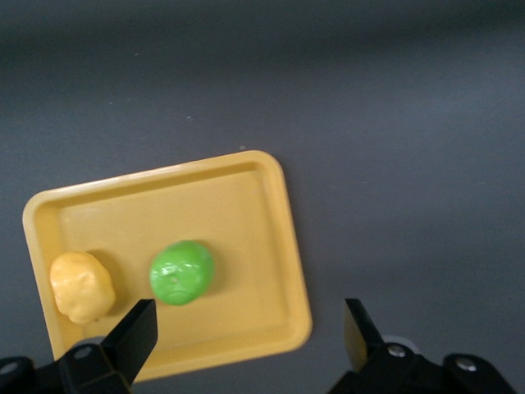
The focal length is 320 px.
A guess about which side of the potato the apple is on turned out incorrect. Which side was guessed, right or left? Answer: left
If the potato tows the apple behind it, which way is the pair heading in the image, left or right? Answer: left
